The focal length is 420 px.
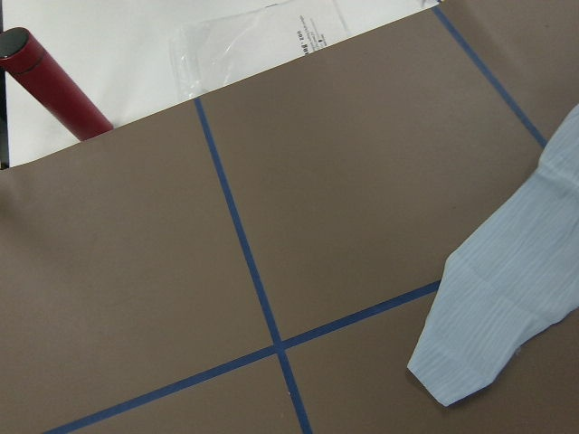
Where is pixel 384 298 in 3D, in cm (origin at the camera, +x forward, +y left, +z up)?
(48.2, -10.9, -9.1)

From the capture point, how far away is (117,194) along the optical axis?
23.83 inches

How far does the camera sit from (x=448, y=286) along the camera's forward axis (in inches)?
18.58

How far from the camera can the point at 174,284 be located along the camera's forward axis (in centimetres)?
53.3

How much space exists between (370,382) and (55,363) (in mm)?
381

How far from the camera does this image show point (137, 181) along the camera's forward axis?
1.997 ft

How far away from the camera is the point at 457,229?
500mm

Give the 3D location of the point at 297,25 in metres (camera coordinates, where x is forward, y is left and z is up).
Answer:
(0.766, -0.013, 0.353)

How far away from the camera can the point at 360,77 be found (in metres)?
0.616

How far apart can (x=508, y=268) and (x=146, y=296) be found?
433 mm

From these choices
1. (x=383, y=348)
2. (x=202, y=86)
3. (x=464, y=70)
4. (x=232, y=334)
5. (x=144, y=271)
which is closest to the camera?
(x=383, y=348)

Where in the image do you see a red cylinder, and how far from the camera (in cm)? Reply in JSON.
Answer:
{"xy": [53, 85], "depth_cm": 58.2}

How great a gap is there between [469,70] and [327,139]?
0.726ft

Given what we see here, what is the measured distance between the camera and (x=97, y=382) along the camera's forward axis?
1.637 feet

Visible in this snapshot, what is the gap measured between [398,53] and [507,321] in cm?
40.0

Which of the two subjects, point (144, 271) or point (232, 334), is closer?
point (232, 334)

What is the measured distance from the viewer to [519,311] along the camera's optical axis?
17.66 inches

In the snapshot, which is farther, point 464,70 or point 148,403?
point 464,70
